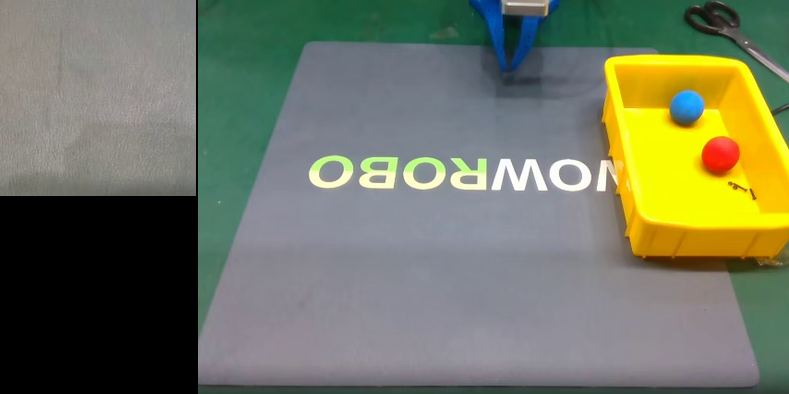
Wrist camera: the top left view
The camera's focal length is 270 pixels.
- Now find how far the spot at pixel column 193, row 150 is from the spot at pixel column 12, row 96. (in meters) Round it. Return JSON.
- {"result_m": 0.09}
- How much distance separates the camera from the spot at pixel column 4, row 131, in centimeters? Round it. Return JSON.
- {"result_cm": 13}
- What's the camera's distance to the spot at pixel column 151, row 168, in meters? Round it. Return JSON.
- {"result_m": 0.12}
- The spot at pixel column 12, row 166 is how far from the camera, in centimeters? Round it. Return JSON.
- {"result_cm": 12}
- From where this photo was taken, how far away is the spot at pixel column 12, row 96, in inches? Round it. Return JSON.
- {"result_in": 5}
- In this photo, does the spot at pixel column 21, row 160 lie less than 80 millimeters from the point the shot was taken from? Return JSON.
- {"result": false}
